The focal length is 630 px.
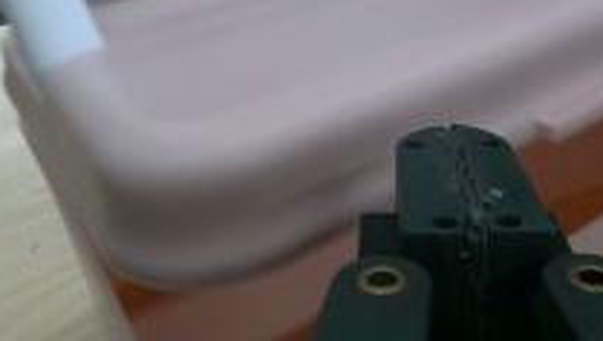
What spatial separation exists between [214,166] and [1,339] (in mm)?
251

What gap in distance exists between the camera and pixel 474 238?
0.243 feet

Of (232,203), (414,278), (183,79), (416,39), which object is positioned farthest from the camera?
(416,39)

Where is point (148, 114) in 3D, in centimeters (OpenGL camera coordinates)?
(-2.4, 0.9, -10.7)

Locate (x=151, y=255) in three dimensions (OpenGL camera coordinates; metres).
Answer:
(-0.026, -0.015, -0.117)

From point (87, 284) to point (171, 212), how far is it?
21.9cm

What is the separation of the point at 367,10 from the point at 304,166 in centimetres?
8.0

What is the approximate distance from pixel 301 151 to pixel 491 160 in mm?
31

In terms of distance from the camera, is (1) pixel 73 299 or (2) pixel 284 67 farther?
(1) pixel 73 299

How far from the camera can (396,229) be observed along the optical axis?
0.276 feet

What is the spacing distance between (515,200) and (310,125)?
39 mm

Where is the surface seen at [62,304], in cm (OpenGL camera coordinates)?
(-11.1, -6.3, -32.1)

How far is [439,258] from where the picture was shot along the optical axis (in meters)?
0.075

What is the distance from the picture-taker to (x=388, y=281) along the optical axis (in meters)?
0.073

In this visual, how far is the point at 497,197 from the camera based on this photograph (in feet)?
0.265

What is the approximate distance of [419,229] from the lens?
76 mm

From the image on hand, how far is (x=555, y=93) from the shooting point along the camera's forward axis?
0.157 m

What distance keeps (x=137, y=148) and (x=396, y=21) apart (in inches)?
3.01

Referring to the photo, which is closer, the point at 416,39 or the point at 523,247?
the point at 523,247

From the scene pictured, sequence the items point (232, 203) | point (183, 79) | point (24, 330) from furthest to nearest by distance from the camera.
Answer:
point (24, 330)
point (183, 79)
point (232, 203)

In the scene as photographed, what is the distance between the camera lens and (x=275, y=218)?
0.109m

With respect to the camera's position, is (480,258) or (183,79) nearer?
(480,258)

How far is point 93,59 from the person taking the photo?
0.127 m
